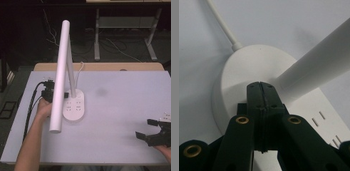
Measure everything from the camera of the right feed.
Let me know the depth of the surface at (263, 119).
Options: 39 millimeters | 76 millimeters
76 millimeters
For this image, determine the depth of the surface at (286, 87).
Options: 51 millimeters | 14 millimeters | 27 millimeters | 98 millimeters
98 millimeters
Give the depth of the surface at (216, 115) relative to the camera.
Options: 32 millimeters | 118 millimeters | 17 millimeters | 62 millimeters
118 millimeters
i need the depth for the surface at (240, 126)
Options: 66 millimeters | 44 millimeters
66 millimeters
